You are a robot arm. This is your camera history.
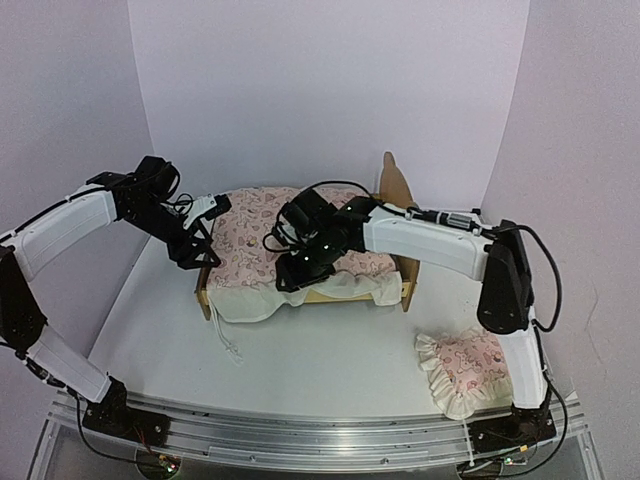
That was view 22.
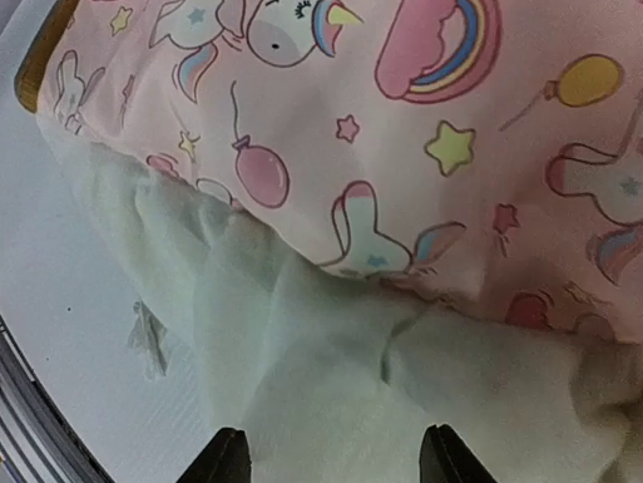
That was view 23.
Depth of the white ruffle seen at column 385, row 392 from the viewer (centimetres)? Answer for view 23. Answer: Around 11.5 cm
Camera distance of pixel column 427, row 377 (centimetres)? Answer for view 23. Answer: Around 11.1 cm
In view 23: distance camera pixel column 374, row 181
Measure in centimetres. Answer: Around 9.9 cm
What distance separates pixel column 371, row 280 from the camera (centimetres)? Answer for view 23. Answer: Around 11.7 cm
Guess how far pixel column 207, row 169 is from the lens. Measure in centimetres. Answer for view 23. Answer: Around 11.7 cm
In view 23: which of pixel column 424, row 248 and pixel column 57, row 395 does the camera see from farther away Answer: Pixel column 57, row 395
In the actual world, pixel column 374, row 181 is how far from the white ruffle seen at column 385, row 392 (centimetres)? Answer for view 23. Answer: Around 5.9 cm
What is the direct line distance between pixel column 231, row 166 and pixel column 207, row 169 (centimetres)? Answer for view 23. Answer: Around 1.0 cm
